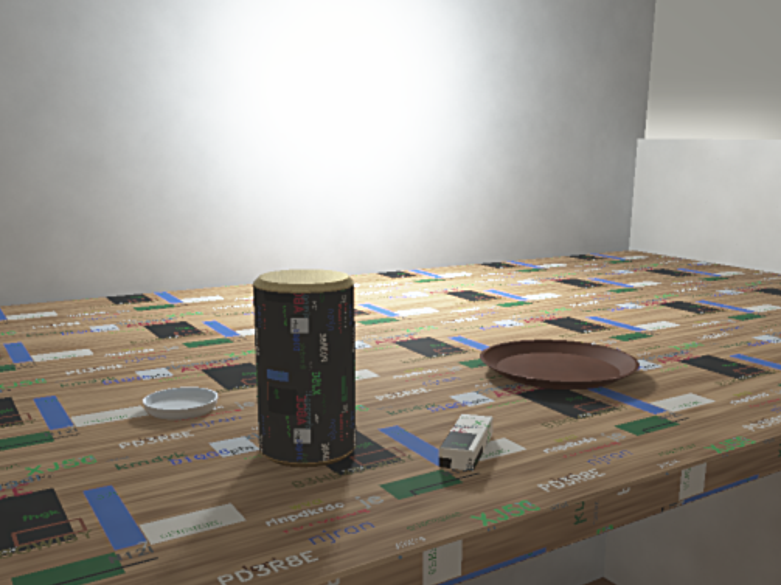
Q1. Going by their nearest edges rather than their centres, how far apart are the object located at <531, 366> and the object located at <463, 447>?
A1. 11.0 cm

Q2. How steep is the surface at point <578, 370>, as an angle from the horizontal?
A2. 0°

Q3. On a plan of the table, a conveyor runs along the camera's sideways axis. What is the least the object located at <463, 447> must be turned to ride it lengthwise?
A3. 73°

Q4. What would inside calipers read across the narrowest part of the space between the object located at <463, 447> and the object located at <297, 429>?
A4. 6.0 cm

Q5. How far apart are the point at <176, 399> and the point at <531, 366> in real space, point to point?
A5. 32.0 cm

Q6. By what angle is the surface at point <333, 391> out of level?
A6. 90°

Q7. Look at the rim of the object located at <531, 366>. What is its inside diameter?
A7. 14.0 cm

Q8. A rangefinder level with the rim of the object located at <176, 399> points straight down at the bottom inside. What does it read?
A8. 0.7 cm

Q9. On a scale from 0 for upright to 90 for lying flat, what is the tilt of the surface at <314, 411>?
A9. 0°

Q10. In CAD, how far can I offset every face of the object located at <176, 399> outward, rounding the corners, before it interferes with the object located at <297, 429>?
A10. 7.7 cm

